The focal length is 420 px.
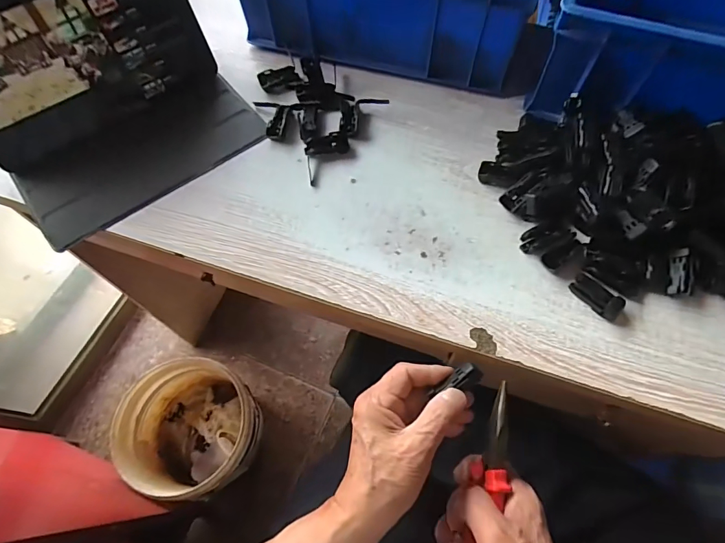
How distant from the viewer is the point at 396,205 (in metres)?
0.43

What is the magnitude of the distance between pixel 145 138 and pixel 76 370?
0.84m

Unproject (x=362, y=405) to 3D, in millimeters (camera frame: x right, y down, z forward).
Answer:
(0, 108, 335)

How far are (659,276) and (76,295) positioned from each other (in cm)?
128.2

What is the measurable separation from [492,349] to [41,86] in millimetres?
505

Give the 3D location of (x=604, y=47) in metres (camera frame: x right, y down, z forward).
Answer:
(0.218, -0.202, 0.377)

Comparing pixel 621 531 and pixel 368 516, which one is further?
pixel 621 531

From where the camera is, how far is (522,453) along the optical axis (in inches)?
19.23

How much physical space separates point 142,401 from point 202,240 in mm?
641

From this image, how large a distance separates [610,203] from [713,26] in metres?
0.40

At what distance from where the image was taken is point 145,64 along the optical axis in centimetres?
46.2

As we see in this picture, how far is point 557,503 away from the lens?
1.548 feet

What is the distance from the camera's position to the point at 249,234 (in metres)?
0.42

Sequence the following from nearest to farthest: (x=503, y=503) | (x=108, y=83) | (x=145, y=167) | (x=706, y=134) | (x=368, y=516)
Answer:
(x=368, y=516) → (x=503, y=503) → (x=706, y=134) → (x=108, y=83) → (x=145, y=167)

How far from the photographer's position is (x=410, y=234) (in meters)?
0.42

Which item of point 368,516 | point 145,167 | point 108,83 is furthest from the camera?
point 145,167

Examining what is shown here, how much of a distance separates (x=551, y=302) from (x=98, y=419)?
3.738 ft

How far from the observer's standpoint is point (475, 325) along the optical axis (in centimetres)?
37.4

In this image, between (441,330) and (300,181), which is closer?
(441,330)

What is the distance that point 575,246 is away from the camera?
1.303 ft

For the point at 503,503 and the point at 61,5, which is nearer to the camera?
the point at 503,503

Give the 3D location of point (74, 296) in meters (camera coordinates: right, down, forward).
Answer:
(-0.776, 0.067, 1.124)

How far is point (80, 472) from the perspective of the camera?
97.9 centimetres
